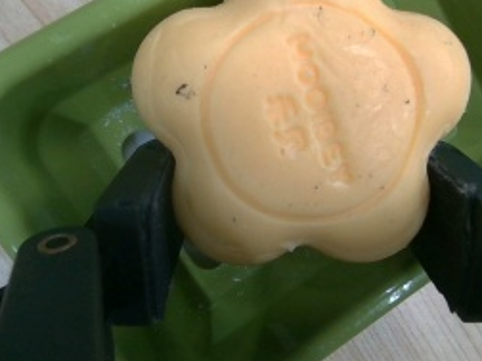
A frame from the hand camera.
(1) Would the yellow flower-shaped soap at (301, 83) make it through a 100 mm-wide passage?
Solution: Yes.
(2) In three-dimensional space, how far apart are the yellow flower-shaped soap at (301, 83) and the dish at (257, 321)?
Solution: I'd say 74 mm.
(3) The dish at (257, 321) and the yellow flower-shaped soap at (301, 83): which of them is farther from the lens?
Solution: The dish is further away.
